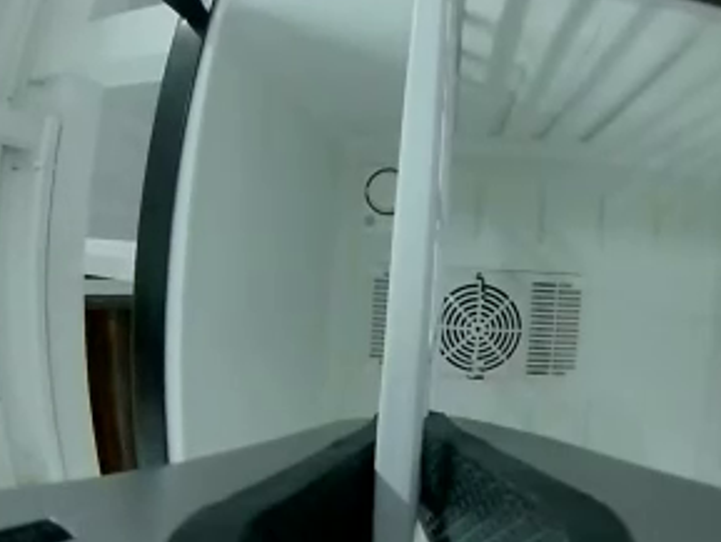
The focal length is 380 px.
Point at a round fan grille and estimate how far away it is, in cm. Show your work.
Pixel: (477, 325)
Endpoints: (445, 357), (507, 296)
Span in pixels = √((507 - 445)² + (357 - 296)²) = 87 px
Actual span ≈ 8.0 cm
Distance = focal length × actual span / span in pixels = 380 × 8.0 / 87 = 34.9 cm
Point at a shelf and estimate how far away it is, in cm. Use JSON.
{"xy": [415, 213], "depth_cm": 9.3}
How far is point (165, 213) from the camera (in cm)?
15.4
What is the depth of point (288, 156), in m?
0.25
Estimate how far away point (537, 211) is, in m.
0.34
